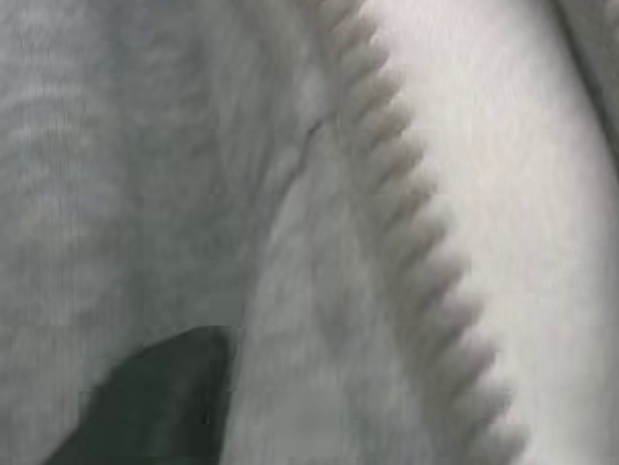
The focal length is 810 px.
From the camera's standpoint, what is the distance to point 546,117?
84mm

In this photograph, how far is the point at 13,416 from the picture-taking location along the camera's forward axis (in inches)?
3.32

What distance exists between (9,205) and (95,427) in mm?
33

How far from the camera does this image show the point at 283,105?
3.40 inches

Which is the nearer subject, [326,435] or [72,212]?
[326,435]

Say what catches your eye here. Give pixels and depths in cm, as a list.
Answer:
- zip [466, 314]: 7.0 cm

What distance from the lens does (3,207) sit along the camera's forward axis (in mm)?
93

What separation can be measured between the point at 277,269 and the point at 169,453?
23mm

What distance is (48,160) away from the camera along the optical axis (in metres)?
0.094

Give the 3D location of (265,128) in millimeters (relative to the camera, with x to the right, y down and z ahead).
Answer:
(-5, -11, 89)

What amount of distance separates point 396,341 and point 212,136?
40 millimetres

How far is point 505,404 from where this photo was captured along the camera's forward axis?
0.068 m

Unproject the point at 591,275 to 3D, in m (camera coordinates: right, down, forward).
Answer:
(0.027, 0.004, 0.077)

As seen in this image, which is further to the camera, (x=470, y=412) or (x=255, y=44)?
(x=255, y=44)

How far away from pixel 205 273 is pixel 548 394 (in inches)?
1.63

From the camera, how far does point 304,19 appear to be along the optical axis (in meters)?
0.086

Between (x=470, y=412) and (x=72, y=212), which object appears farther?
(x=72, y=212)

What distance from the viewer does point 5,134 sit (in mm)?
96
